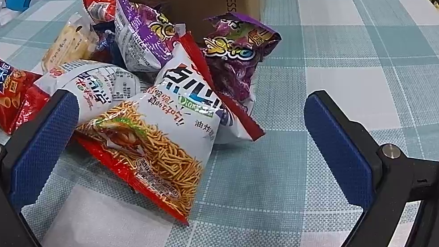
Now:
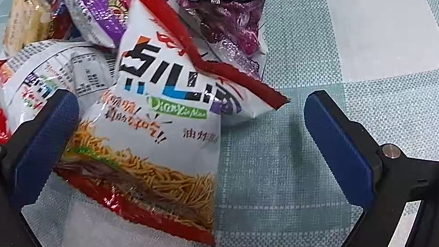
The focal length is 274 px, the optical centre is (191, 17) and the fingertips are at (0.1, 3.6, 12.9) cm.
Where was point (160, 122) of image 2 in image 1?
[182, 112]
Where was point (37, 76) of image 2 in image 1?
[89, 75]
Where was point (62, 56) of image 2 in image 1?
[110, 68]
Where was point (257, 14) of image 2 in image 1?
[251, 71]
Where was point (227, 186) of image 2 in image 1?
[209, 189]
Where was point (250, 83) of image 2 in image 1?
[241, 114]
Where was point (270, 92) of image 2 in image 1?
[254, 125]
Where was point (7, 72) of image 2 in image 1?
[61, 70]
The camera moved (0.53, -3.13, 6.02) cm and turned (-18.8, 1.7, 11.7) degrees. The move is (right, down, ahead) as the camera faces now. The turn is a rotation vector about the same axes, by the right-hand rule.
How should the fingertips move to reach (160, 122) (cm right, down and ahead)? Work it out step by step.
In image 1: (182, 112)
Lens distortion: small
Without the rotation = (182, 112) rotated by (18.8, -1.7, -11.7) degrees = (184, 20)
Disparity in y = 20 - 122 = -102 px
Pixels from centre = 20 - 17 = 3 px
Depth = (focal length * move down - pixels from centre * move ahead) / disparity = (274 * (-3.13) - 3 * 6.02) / (-102) = (-857.62 - 18.06) / (-102) = -875.68 / (-102) = 8.6 cm
Right of the camera: about -1.0 cm
Down from the camera: about 3.5 cm
Offset = (right, down, depth) - fingertips = (-1.0, 3.5, 8.6) - (0.1, 3.6, 12.9) = (-1.1, -0.1, -4.3) cm
Between the fingers? maybe
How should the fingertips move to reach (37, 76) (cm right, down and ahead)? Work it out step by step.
In image 1: (89, 75)
Lens distortion: significant, but it mostly cancels in the depth
Without the rotation = (89, 75) rotated by (18.8, -1.7, -11.7) degrees = (87, 5)
Disparity in y = 5 - 76 = -71 px
Pixels from centre = 5 - 17 = -12 px
Depth = (focal length * move down - pixels from centre * move ahead) / disparity = (274 * (-3.13) - (-12) * 6.02) / (-71) = (-857.62 - (-72.24)) / (-71) = -785.38 / (-71) = 11.1 cm
Right of the camera: about -7.2 cm
Down from the camera: about 2.7 cm
Offset = (right, down, depth) - fingertips = (-7.2, 2.7, 11.1) - (0.1, 3.6, 12.9) = (-7.3, -0.9, -1.8) cm
Between the fingers? no
